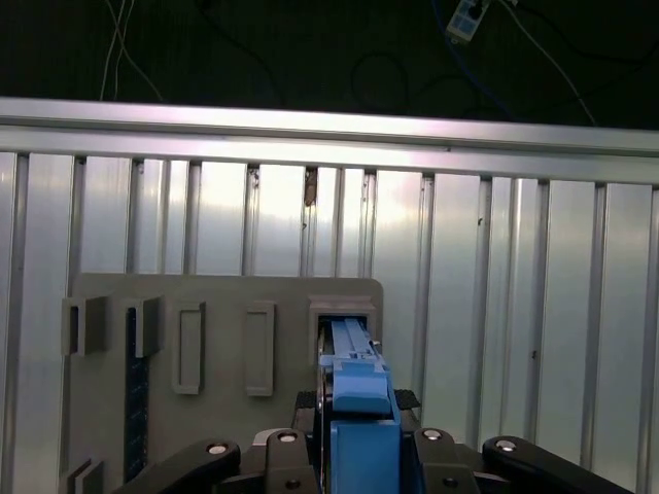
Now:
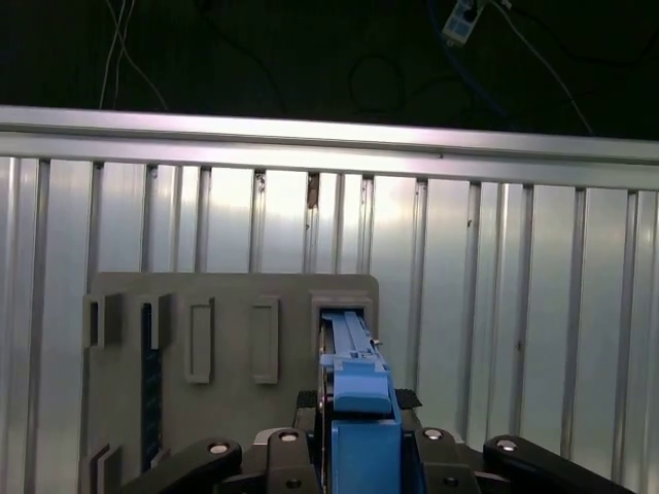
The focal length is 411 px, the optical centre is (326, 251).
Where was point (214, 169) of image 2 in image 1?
[205, 163]
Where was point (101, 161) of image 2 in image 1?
[83, 155]
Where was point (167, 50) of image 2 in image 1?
[167, 49]
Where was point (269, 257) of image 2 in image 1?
[263, 259]
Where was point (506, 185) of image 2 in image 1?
[519, 181]
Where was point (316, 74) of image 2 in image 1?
[318, 73]
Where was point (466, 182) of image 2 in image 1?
[477, 177]
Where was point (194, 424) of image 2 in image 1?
[182, 439]
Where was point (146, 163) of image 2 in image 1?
[132, 157]
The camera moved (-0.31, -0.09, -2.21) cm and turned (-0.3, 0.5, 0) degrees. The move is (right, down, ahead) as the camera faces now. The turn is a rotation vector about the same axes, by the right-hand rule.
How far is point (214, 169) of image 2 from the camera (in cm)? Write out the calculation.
Match in image 1: (205, 163)
Lens distortion: small
Corrected for the turn = (205, 163) rotated by (0.3, -0.5, 0) degrees = (201, 161)
Parallax in x = 201 - 214 = -13 px
Pixels from centre = 201 - 326 = -125 px
Depth = (focal length × move right - pixels from centre × move ahead) / parallax = (411 × (-0.31) - (-125) × (-2.21)) / (-13) = (-127.41 - 276.25) / (-13) = -403.66 / (-13) = 31.1 cm
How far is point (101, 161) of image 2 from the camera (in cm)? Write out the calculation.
Match in image 1: (83, 155)
Lens distortion: small
Corrected for the turn = (83, 155) rotated by (0.3, -0.5, 0) degrees = (78, 152)
Parallax in x = 78 - 101 = -23 px
Pixels from centre = 78 - 326 = -248 px
Depth = (focal length × move right - pixels from centre × move ahead) / parallax = (411 × (-0.31) - (-248) × (-2.21)) / (-23) = (-127.41 - 548.08) / (-23) = -675.49 / (-23) = 29.4 cm
